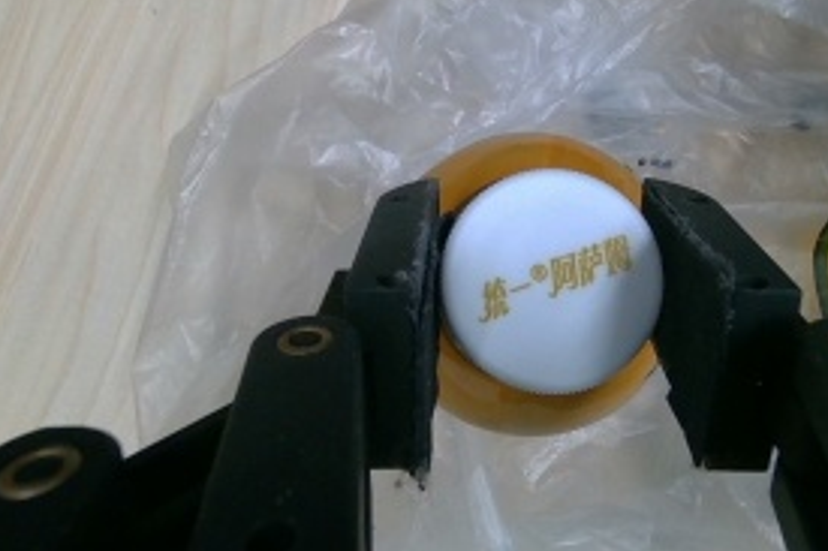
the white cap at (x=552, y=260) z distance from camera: 9.1 cm.
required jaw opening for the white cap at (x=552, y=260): 3.1 cm.
